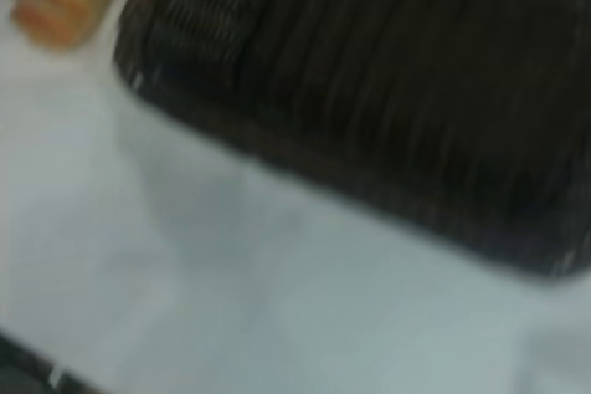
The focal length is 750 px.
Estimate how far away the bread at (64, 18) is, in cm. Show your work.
Real size ≈ 6.4 cm
Edges: (11, 18), (102, 18)
Size in pixels = 102 - 11 = 91 px
Depth = focal length × real size / size in pixels = 750 × 6.4 / 91 = 52.7 cm
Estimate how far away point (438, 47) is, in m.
0.49
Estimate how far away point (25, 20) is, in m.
0.56
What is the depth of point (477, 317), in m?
0.48
